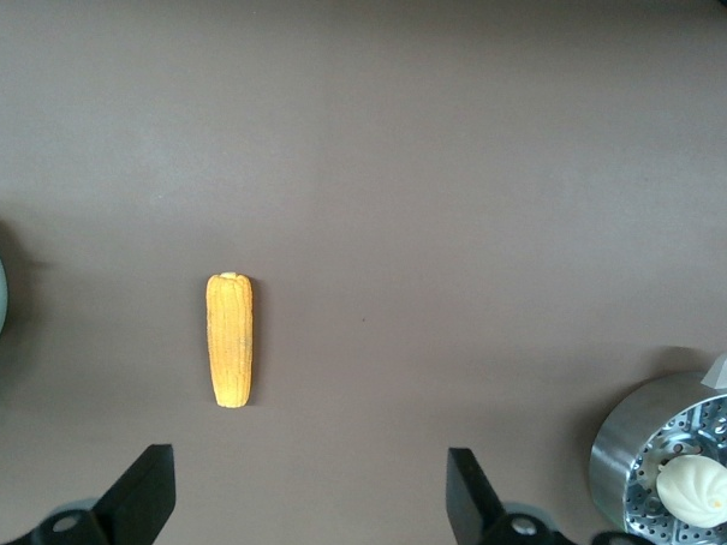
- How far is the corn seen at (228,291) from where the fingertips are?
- 0.37 metres
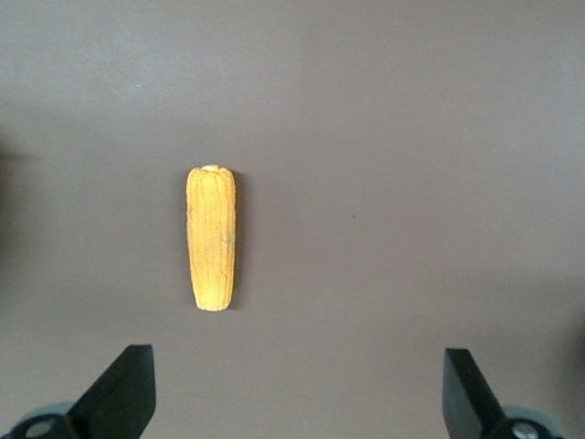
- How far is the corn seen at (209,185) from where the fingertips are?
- 0.37 metres
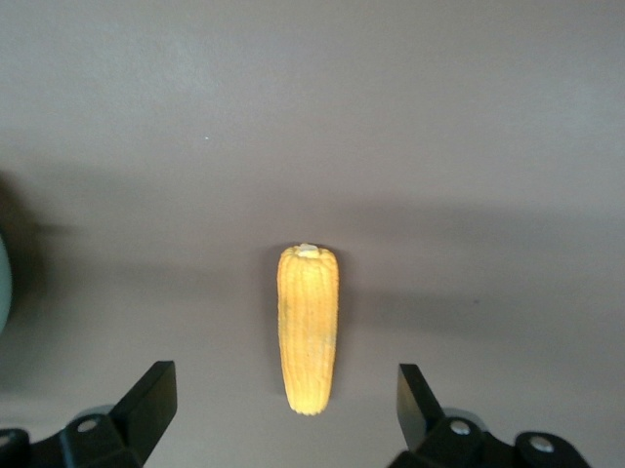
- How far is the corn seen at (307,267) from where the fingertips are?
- 0.14 metres
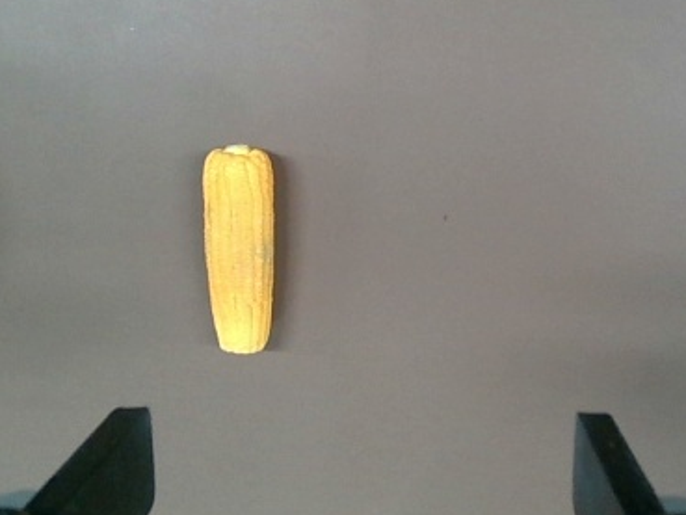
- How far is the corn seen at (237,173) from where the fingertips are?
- 0.37 metres
